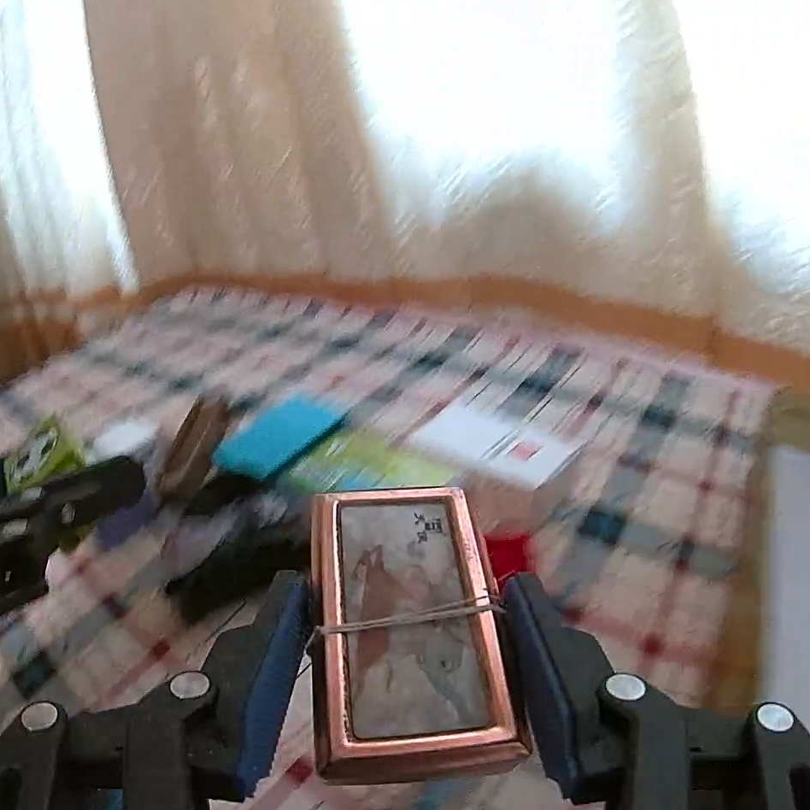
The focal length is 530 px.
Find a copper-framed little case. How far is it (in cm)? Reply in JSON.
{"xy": [419, 630], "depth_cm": 10.1}
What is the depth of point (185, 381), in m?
0.405
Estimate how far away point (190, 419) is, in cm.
31.9
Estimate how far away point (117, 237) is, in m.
0.609
